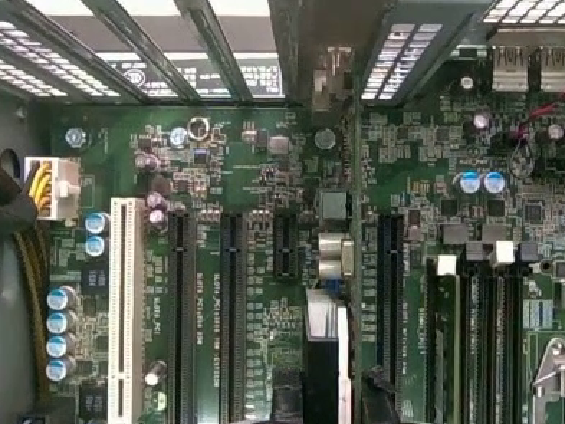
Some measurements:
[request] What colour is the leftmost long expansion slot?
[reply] The leftmost long slot is white or cream.
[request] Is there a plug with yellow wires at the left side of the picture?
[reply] Yes, there is.
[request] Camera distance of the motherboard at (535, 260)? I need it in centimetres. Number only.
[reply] 20.1
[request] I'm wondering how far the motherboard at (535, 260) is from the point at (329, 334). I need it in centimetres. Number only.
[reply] 10.6
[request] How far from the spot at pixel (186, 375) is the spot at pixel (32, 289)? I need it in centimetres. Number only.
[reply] 6.8
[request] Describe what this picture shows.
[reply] It looks down into an open computer case at a circuit board with several long slots, small components and a cable plugged in, with part of a gripper at the bottom.
